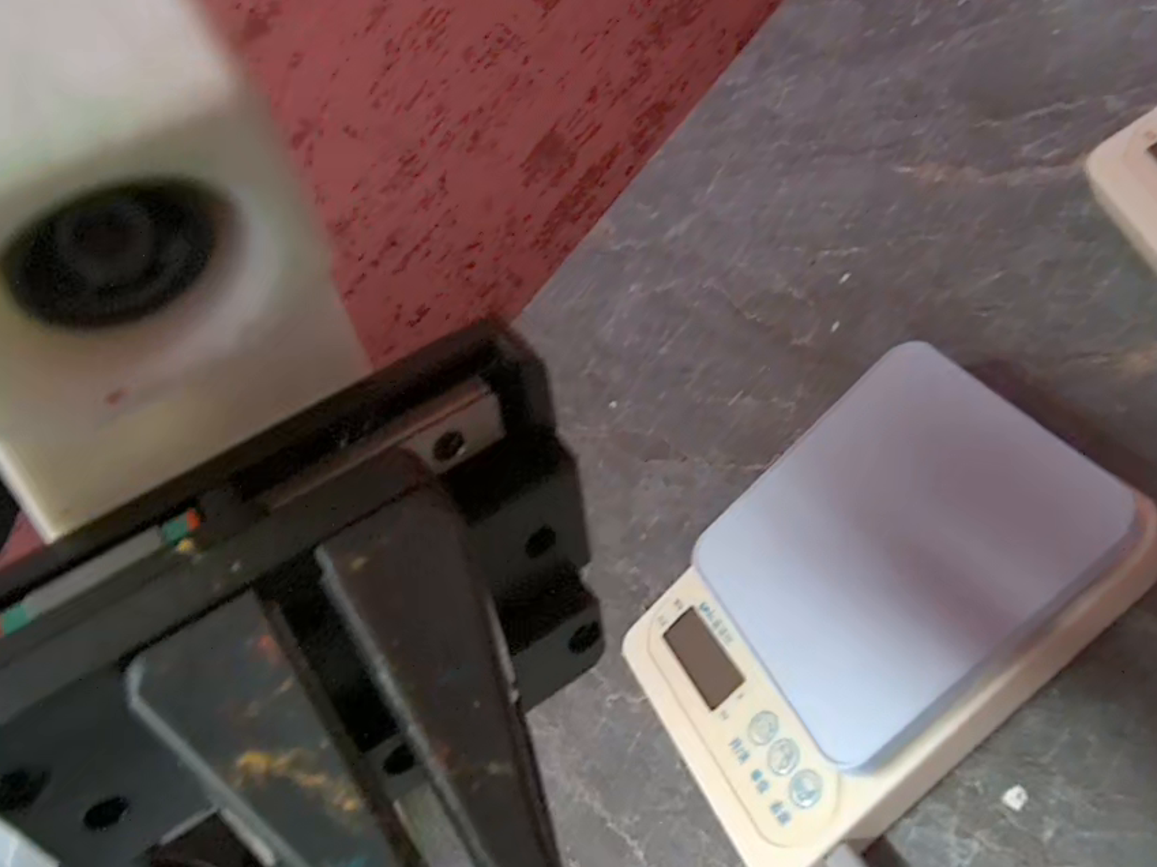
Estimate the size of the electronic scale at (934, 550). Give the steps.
Real size ~ 17.1 cm
Edge pixels: (691, 769), (1055, 437)
Size in pixels = sqrt((1055 - 691)**2 + (769 - 437)**2) = 493 px
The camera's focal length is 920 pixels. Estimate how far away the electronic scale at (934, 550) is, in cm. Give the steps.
Distance = focal length * real size / size in pixels = 920 * 17.1 / 493 = 31.9 cm
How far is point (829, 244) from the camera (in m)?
0.483
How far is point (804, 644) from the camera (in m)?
0.333
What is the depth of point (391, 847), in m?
0.112
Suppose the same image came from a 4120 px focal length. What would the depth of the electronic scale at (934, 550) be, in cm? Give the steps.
Distance = focal length * real size / size in pixels = 4120 * 17.1 / 493 = 142.9 cm
